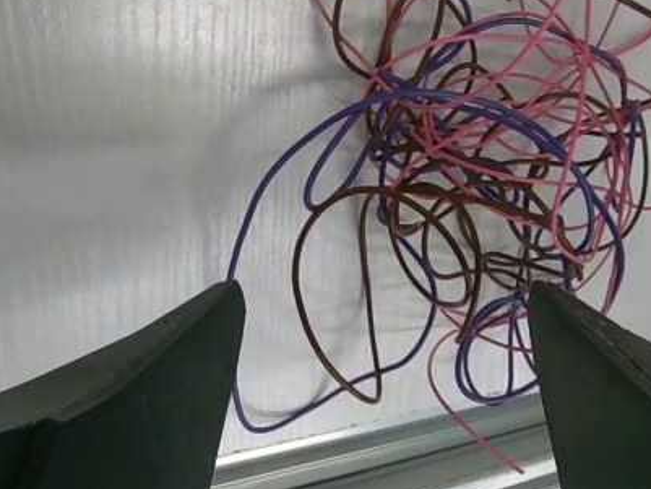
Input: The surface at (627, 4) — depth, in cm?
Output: 21.4
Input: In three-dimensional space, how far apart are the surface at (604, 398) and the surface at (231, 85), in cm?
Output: 12.3
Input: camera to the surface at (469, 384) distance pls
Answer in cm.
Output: 24.7
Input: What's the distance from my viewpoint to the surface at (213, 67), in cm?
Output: 16.9
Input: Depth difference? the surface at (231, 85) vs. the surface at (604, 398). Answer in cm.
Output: 7.6
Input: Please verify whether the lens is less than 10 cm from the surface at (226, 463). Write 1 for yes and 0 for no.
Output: 0
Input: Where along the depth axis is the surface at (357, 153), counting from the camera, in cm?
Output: 19.5
